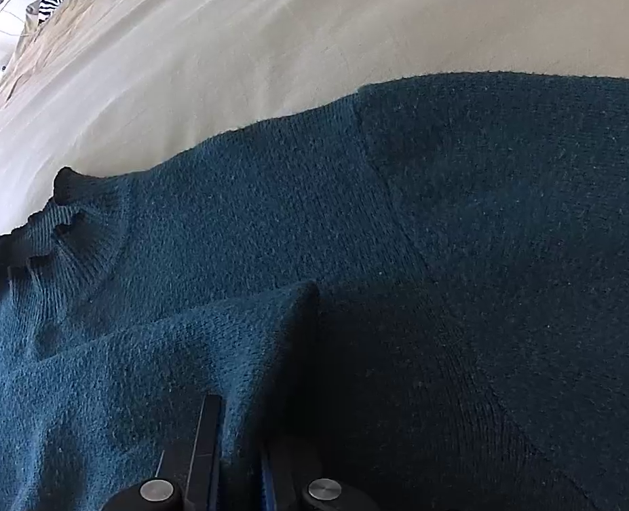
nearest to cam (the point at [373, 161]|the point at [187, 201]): the point at [373, 161]
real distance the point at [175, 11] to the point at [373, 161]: 30.5 cm
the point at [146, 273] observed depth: 17.1 cm
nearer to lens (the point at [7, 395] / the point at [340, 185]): the point at [340, 185]
